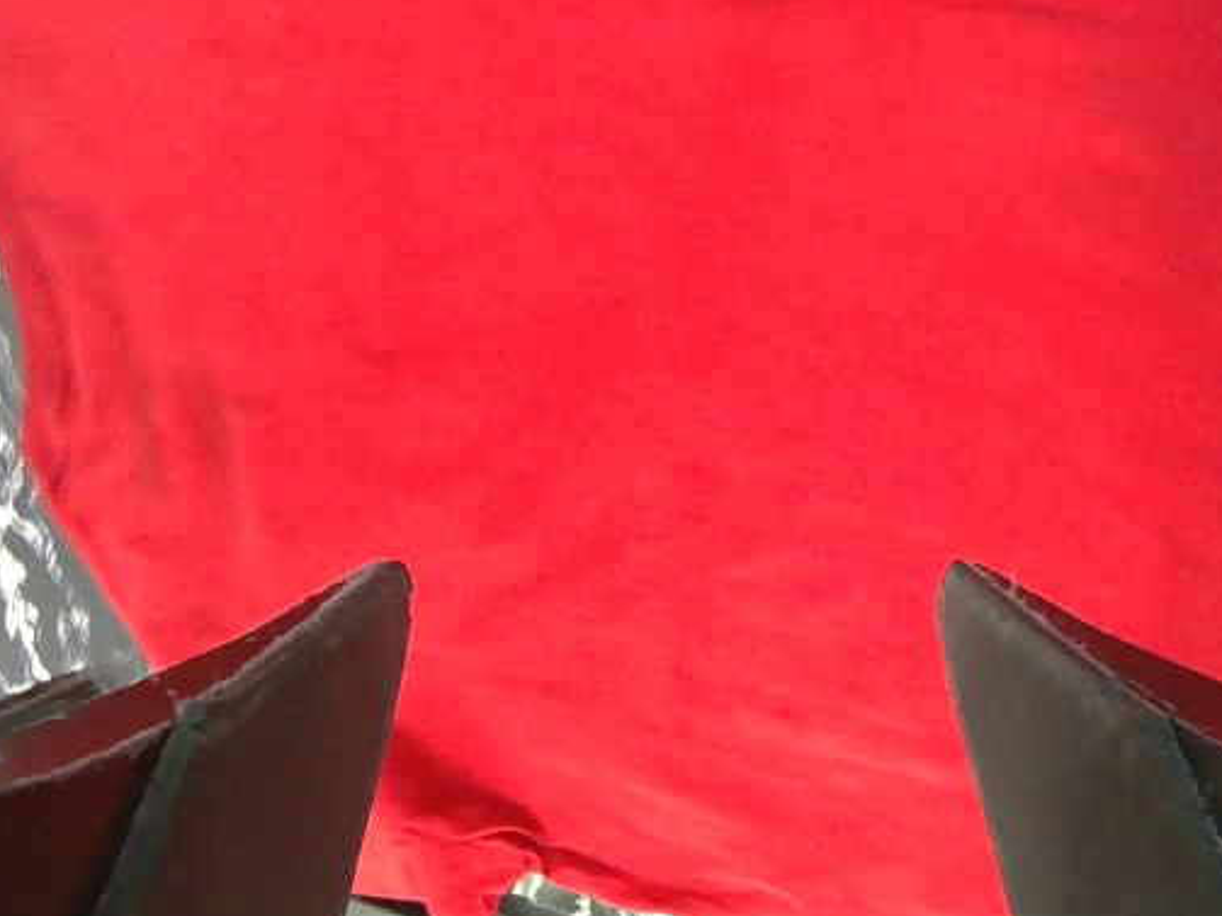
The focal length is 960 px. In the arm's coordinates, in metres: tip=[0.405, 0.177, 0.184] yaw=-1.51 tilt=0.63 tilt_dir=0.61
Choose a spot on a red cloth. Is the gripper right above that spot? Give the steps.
Red cloth: pixel (676, 253)
Going straight down, the gripper lands at: (870, 344)
Offset right in the image ≈ -0.064 m
Offset up in the image ≈ 0.026 m
Image right, in the arm's axes = (cos(yaw), sin(yaw)) = (cos(-1.51), sin(-1.51)) = (0.061, -0.998)
Image up, in the arm's axes = (-sin(yaw), cos(yaw)) = (0.998, 0.061)
Move = offset right · image right + offset up · image up = -0.064 · (0.061, -0.998) + 0.026 · (0.998, 0.061) = (0.022, 0.065) m
Target = tip + move = (0.405, 0.177) + (0.022, 0.065) = (0.427, 0.242) m
Distance to move = √(0.022² + 0.065²) = 0.069 m
Lined up (within 0.02 m)? 0.069 ≥ 0.02, so no
